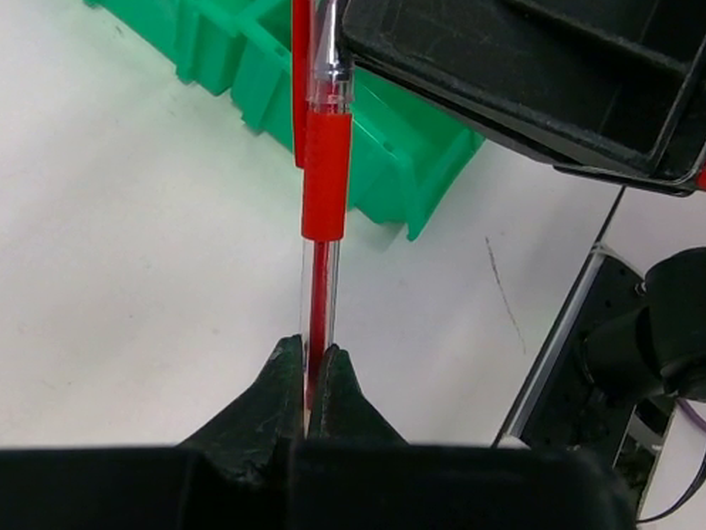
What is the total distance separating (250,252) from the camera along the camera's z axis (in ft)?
1.24

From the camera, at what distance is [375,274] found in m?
0.41

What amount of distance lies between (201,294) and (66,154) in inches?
5.02

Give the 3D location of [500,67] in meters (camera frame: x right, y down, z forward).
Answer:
(0.033, -0.044, 0.128)

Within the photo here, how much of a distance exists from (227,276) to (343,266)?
0.08 meters

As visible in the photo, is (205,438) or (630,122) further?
(630,122)

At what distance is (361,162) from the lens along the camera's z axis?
1.237ft

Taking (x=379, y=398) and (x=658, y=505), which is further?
(x=658, y=505)

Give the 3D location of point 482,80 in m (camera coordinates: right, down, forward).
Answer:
(0.029, -0.041, 0.128)

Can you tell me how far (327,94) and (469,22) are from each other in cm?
3.5

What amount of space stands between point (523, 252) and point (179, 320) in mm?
284

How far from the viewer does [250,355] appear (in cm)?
34.9

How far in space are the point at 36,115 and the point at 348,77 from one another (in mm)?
324

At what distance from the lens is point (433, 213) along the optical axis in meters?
0.45

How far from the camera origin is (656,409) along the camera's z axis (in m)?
0.46

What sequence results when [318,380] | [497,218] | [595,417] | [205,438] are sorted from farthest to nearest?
[497,218], [595,417], [318,380], [205,438]

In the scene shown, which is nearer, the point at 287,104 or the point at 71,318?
the point at 71,318

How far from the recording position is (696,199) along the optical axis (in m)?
0.58

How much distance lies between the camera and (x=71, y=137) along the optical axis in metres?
0.37

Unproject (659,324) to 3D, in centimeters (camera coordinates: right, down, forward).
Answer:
(19.0, 3.7, 34.7)

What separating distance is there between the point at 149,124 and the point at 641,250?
0.44 meters

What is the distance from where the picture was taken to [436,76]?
12.4cm

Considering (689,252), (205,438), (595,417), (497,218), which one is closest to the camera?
(205,438)
